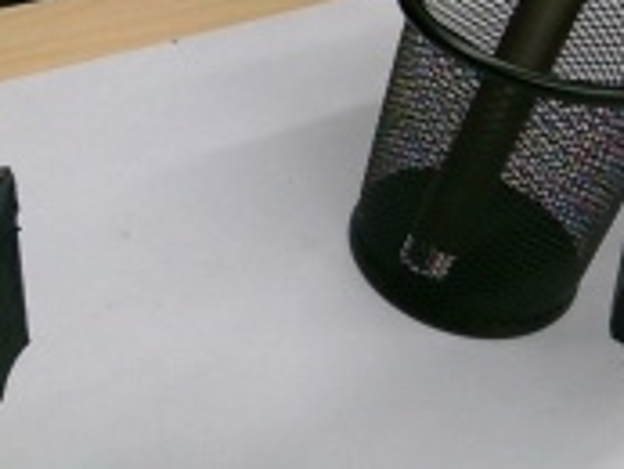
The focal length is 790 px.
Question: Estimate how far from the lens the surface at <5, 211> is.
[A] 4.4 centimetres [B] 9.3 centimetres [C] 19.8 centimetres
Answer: [B] 9.3 centimetres

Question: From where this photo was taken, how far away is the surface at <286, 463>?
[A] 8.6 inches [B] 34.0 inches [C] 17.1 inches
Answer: [A] 8.6 inches

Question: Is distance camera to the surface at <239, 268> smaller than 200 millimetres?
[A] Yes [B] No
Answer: [B] No

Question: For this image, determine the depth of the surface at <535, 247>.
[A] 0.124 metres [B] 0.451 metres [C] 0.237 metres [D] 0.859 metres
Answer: [C] 0.237 metres

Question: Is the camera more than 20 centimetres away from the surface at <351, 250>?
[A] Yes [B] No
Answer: [A] Yes

